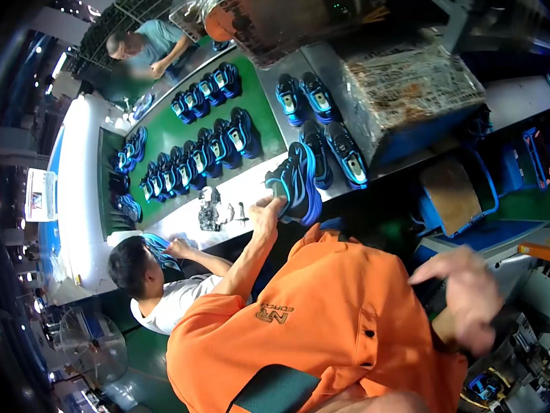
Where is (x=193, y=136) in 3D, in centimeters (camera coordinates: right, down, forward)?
(-43.2, -36.6, 100.8)

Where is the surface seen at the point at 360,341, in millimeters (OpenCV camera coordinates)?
(90, 146, 182)

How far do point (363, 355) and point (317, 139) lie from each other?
0.661m

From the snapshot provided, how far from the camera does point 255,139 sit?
0.895 m

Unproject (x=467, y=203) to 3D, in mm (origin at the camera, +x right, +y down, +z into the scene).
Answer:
(951, -23, 727)

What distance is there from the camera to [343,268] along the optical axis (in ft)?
1.101

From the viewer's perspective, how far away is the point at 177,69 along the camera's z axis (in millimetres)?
1162

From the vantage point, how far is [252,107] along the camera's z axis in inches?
36.60

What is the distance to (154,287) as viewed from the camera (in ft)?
2.247

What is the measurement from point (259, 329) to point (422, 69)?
54.3 cm

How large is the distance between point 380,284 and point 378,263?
2.54 inches

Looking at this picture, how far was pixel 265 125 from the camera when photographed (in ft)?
2.979

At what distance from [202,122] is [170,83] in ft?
1.916

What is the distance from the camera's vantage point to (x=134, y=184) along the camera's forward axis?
1258 mm

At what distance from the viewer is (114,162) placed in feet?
3.912

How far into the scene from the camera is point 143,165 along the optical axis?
1238mm
